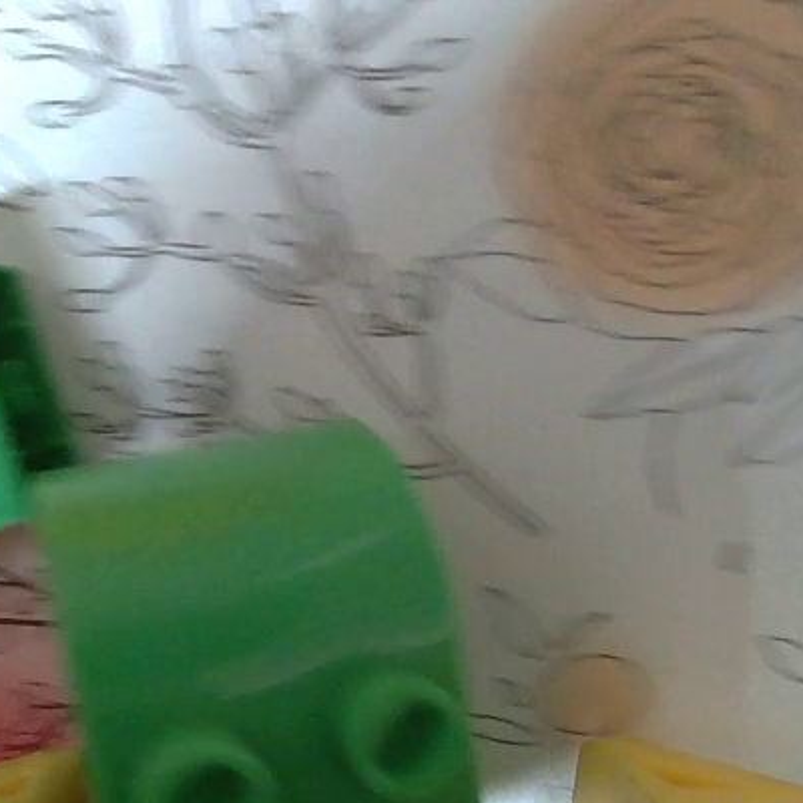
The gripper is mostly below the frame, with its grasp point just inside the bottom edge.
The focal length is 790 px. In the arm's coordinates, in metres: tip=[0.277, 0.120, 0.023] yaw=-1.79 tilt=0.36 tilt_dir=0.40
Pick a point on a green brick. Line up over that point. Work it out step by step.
Green brick: pixel (265, 663)
Where the gripper would land: (341, 779)
Offset right in the image ≈ -0.002 m
Offset up in the image ≈ 0.023 m
Image right, in the arm's axes = (cos(yaw), sin(yaw)) = (cos(-1.79), sin(-1.79)) = (-0.217, -0.976)
Image up, in the arm's axes = (-sin(yaw), cos(yaw)) = (0.976, -0.217)
Move = offset right * image right + offset up * image up = -0.002 * (-0.217, -0.976) + 0.023 * (0.976, -0.217) = (0.023, -0.003) m
Target = tip + move = (0.277, 0.120) + (0.023, -0.003) = (0.300, 0.117) m
Distance to move = sqrt(0.023^2 + (-0.003)^2) = 0.023 m
Lined up already (within 0.02 m)? 0.023 >= 0.02, so no
